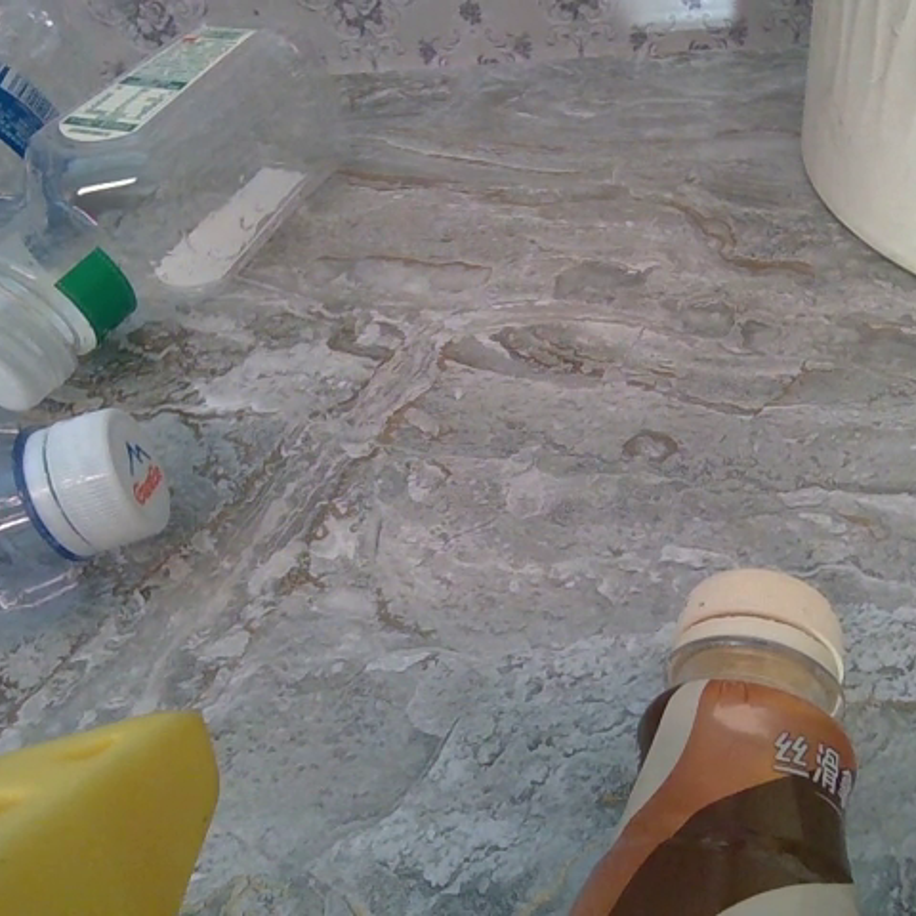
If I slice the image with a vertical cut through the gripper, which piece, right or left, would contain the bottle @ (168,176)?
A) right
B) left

B)

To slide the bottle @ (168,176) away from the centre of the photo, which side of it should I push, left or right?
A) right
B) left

A)

